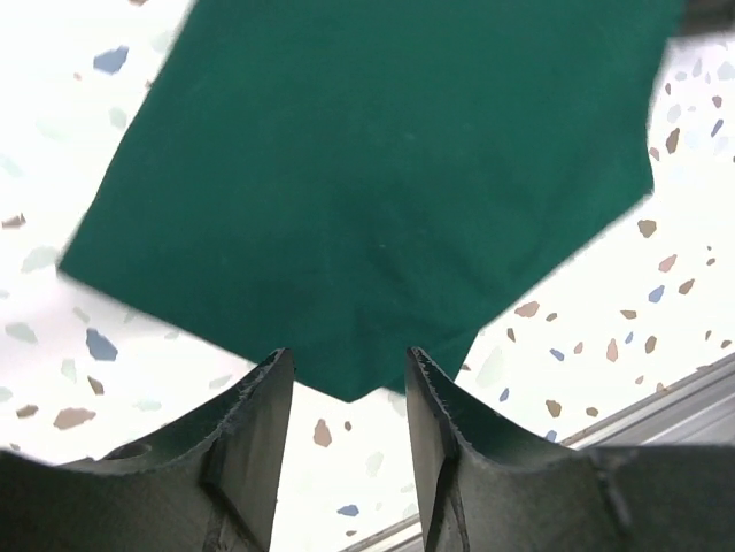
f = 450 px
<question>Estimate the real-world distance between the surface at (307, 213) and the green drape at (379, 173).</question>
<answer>1.9 in</answer>
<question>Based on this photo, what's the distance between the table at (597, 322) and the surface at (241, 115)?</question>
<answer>It's about 11.7 in.</answer>
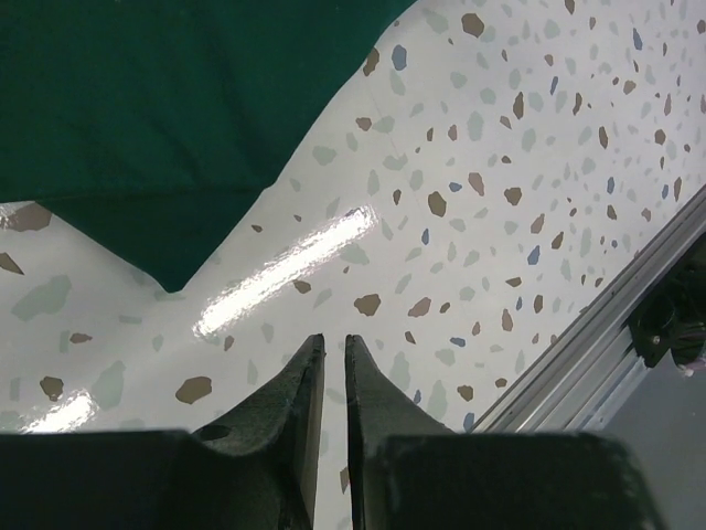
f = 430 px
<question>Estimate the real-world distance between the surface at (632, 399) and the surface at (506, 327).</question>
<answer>8.7 in</answer>
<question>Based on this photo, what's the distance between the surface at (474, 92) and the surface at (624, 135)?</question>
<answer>It's about 7.7 in.</answer>
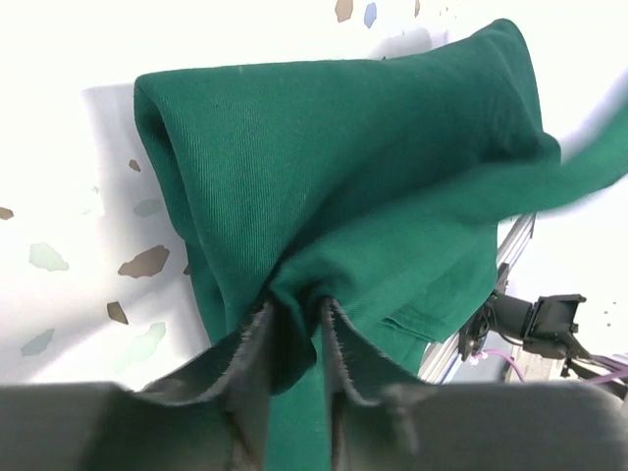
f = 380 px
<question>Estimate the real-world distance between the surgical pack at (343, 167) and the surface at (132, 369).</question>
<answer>4.8 in</answer>
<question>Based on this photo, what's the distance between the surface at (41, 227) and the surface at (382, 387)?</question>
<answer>It's about 4.6 in.</answer>
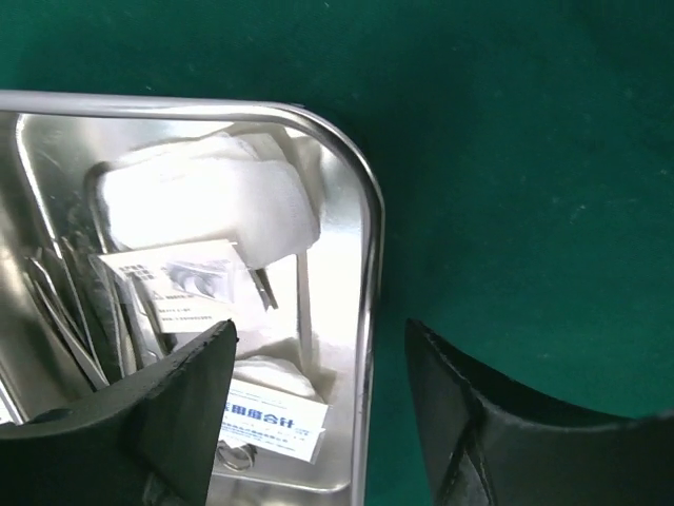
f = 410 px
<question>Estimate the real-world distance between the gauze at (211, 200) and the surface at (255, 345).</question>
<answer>2.9 in</answer>
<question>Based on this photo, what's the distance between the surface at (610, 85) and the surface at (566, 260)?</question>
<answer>It's about 2.4 in.</answer>
